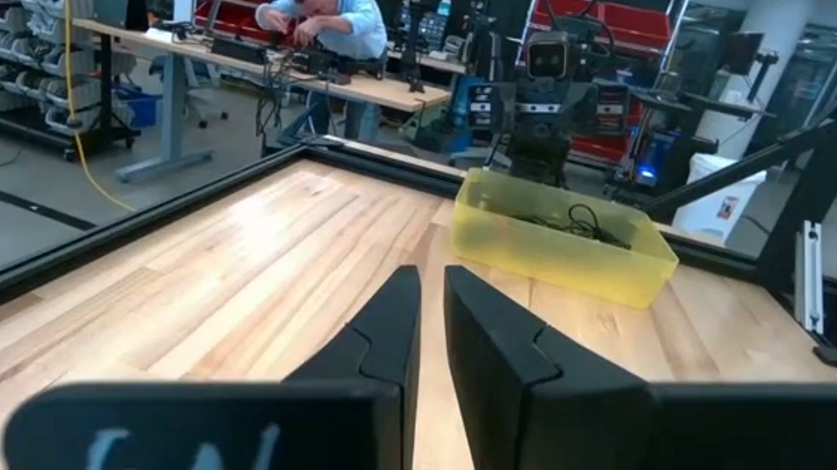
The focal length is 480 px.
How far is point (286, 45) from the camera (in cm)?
244.3
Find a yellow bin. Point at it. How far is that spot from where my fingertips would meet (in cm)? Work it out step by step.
Where the fingertips would meet: pixel (436, 291), depth ~ 11.0 cm
Yellow bin: pixel (501, 241), depth ~ 55.8 cm
Ahead = object depth - fingertip depth = 55.8 - 11.0 = 44.8 cm
Right of the fingertips ~ 11.7 cm
Down from the fingertips ~ 2.1 cm
Total distance = sqrt(ahead**2 + right**2 + down**2) = sqrt(44.8**2 + 11.7**2 + 2.1**2) = 46.4 cm
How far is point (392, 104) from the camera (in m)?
2.076
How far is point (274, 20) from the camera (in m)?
2.333
